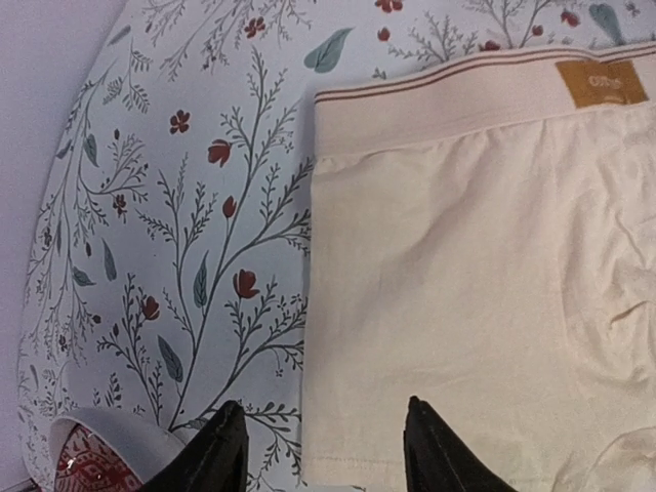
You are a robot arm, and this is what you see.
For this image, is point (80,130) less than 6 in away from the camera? no
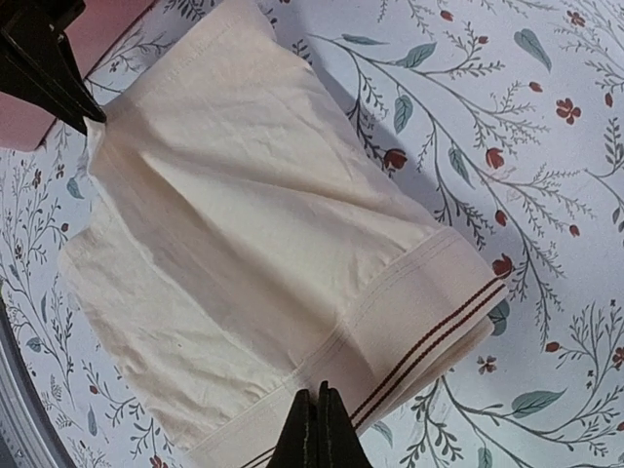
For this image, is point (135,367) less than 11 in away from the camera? yes
